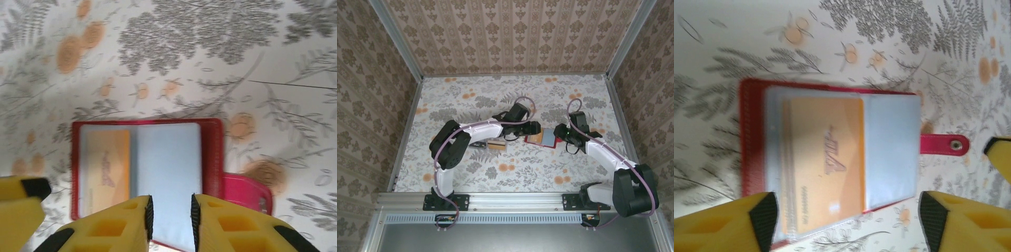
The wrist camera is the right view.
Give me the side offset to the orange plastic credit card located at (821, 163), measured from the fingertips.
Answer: left by 0.017 m
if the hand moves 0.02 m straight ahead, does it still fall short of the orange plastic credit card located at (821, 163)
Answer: yes
